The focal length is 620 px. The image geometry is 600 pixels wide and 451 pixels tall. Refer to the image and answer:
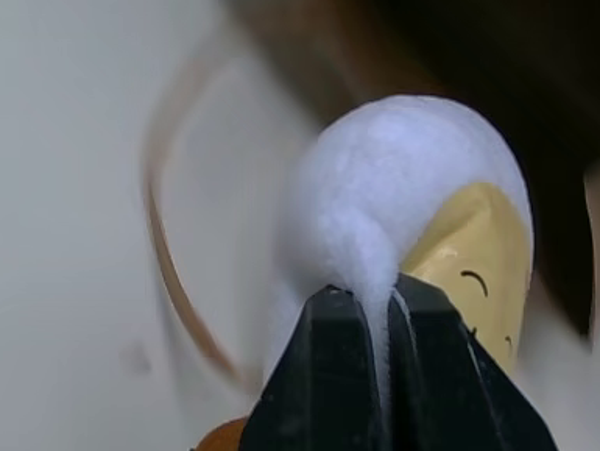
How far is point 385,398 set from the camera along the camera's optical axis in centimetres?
7.5

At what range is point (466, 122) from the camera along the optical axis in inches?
5.08

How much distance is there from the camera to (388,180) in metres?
0.109

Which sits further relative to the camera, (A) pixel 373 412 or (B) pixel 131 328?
(B) pixel 131 328

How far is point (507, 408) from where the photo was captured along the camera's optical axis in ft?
0.218

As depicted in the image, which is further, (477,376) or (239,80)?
(239,80)

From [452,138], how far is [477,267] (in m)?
0.028

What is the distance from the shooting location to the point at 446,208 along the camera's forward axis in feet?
0.364

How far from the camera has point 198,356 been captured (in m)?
0.175

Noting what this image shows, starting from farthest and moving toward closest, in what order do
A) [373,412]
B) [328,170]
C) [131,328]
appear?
1. [131,328]
2. [328,170]
3. [373,412]

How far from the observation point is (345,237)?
0.318ft

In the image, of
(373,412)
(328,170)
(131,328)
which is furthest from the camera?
(131,328)

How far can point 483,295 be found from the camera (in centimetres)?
11.1

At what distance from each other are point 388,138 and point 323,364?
0.192 ft

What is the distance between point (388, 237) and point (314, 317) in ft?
0.083

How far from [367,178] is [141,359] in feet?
0.309

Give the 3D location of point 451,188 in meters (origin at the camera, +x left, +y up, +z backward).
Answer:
(-0.028, 0.007, -0.114)

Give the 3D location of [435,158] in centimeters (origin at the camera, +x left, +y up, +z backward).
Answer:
(-2.6, 1.3, -11.6)

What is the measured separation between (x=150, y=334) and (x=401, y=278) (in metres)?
0.103

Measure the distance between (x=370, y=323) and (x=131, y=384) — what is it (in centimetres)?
10.6

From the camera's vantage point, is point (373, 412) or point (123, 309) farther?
point (123, 309)

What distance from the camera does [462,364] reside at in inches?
2.76

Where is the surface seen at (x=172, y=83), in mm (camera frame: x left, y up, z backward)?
(44, 49, -212)
